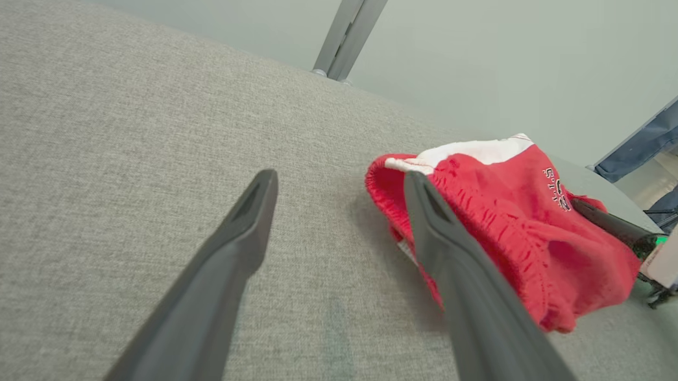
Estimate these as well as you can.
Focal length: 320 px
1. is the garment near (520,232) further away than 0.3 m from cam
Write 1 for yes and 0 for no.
0
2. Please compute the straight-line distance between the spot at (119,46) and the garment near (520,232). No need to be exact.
It's about 0.28 m.
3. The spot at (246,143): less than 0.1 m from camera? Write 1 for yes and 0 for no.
0
